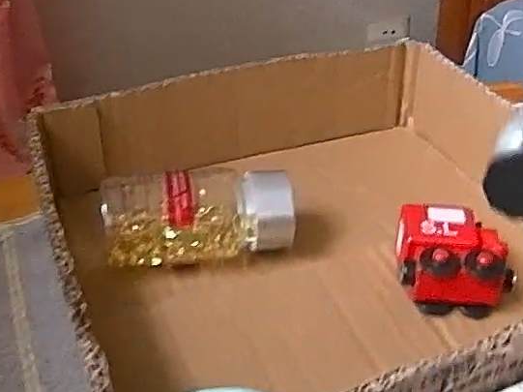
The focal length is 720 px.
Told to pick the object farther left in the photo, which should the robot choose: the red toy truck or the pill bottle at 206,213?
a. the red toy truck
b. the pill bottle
b.
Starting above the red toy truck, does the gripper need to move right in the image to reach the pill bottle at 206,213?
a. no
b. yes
a.
